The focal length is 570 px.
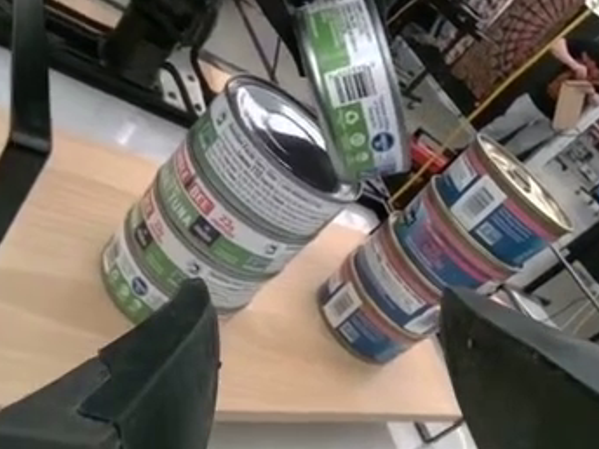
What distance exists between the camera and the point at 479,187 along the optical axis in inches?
13.48

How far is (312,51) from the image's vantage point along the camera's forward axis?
23.4 cm

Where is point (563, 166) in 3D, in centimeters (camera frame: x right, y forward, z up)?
(227.1, 483.9, 50.5)

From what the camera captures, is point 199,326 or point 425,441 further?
point 425,441

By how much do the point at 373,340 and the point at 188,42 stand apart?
0.332 m

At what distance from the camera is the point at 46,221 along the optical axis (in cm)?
31.0

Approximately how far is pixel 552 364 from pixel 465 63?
15.780 ft

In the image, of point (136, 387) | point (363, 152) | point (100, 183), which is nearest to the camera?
point (136, 387)

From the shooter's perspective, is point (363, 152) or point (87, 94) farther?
point (87, 94)

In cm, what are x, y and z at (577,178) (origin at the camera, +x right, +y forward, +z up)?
(237.0, 479.8, 39.7)

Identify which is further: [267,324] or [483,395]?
[267,324]

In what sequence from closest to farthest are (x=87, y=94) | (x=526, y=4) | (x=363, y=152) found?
1. (x=363, y=152)
2. (x=87, y=94)
3. (x=526, y=4)

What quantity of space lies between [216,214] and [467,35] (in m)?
4.651

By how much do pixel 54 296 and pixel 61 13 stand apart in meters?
0.356

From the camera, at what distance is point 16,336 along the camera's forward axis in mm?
254

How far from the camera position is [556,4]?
423.9 cm

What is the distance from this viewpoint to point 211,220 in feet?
0.860

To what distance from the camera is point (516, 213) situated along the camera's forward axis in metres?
0.342

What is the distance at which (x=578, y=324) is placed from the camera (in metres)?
3.132

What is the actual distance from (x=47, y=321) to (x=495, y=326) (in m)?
0.241

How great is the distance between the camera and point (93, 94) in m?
0.506

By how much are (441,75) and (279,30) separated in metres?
4.622

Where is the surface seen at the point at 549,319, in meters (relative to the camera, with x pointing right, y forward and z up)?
(1.361, 3.079, -0.516)
